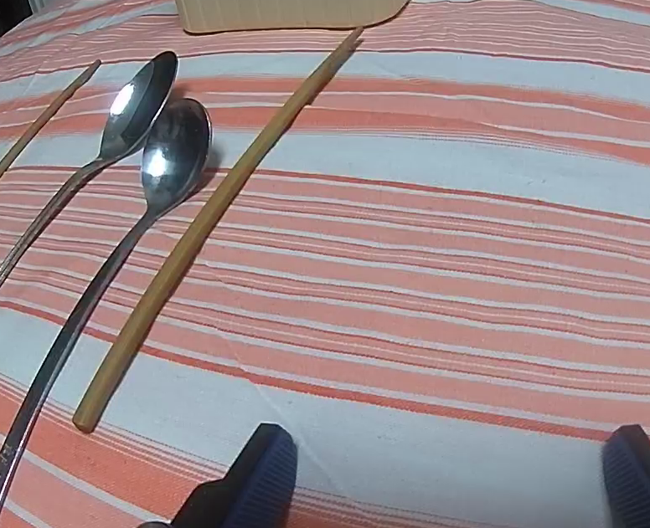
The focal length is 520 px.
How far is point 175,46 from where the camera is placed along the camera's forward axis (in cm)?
32.0

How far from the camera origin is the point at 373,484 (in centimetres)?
11.4

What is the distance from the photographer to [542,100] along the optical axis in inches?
8.04

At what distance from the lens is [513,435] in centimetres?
11.4

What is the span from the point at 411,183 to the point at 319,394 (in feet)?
0.28

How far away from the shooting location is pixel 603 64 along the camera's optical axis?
0.722ft

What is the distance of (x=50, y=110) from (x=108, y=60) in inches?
2.42

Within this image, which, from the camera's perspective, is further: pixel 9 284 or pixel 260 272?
pixel 9 284

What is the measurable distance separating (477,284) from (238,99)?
16.0 cm

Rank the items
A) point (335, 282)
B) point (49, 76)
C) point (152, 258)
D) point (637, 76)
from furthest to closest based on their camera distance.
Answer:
point (49, 76)
point (637, 76)
point (152, 258)
point (335, 282)

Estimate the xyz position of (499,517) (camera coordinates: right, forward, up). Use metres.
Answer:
(0.037, 0.102, -0.058)

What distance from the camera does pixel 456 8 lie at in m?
0.29

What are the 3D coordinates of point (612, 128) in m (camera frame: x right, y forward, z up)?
(0.116, 0.184, 0.059)

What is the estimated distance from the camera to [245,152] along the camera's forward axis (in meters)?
0.21

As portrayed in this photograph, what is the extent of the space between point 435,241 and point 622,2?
27.0cm

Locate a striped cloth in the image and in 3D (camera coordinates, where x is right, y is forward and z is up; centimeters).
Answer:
[540, 214], at (7.1, 16.0, 1.7)

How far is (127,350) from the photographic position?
0.506 ft

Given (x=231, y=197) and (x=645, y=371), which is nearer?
(x=645, y=371)
